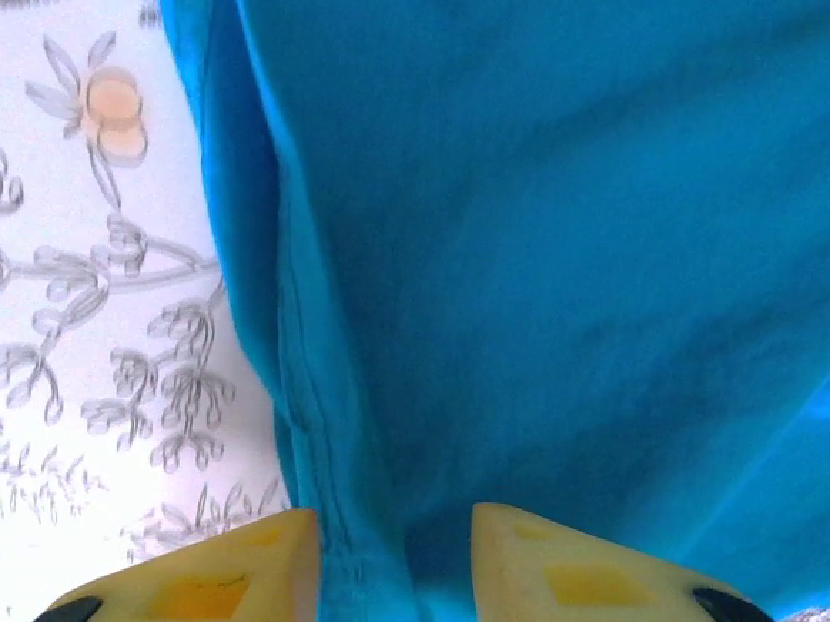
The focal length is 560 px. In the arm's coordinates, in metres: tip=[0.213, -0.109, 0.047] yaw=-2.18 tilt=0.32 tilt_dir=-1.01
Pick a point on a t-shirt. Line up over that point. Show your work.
T-shirt: at (568, 271)
Spot straight below the gripper: (380, 476)
Offset right in the image ≈ 0.041 m
Offset up in the image ≈ 0.042 m
Image right, in the arm's axes = (cos(yaw), sin(yaw)) = (cos(-2.18), sin(-2.18)) = (-0.572, -0.820)
Image up, in the arm's axes = (-sin(yaw), cos(yaw)) = (0.820, -0.572)
Move = offset right × image right + offset up × image up = 0.041 × (-0.572, -0.820) + 0.042 × (0.820, -0.572) = (0.011, -0.058) m
Target = tip + move = (0.213, -0.109) + (0.011, -0.058) = (0.224, -0.167) m
Distance to move = √(0.011² + (-0.058)²) = 0.059 m
Lined up to begin with (within 0.02 m)? 0.059 ≥ 0.02, so no
